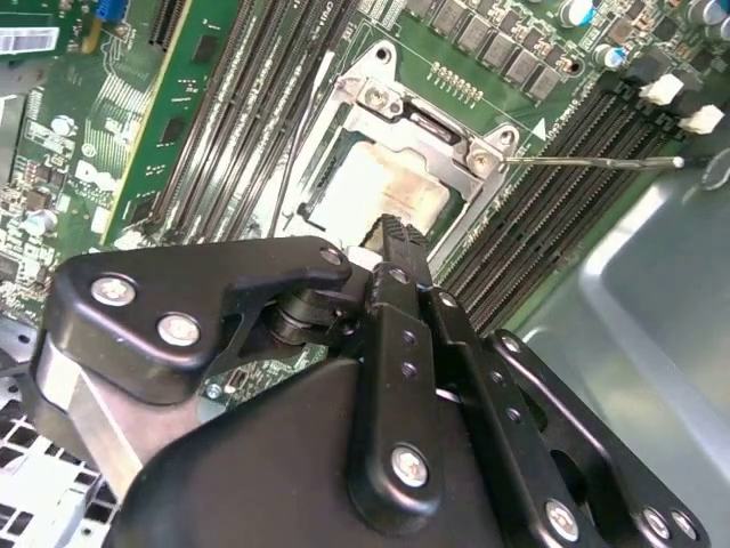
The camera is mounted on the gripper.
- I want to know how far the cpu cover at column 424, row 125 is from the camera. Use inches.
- 6.6 inches
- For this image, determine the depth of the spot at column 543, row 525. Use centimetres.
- 6.2 centimetres
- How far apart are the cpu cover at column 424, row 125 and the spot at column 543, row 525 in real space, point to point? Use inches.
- 5.4 inches
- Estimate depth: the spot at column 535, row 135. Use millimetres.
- 173 millimetres
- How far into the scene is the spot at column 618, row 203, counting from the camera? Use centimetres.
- 18.6 centimetres
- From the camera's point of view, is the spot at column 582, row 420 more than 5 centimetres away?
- yes
